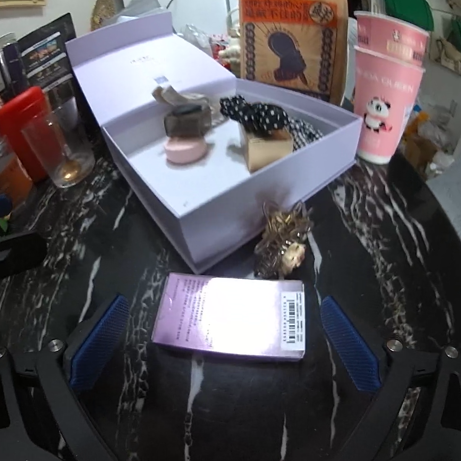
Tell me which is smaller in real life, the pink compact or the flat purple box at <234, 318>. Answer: pink compact
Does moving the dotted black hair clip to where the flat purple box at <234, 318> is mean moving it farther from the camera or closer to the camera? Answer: closer
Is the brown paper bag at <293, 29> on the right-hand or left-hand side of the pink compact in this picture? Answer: right
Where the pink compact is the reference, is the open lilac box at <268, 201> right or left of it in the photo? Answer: right
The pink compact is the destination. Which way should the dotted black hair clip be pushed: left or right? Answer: left
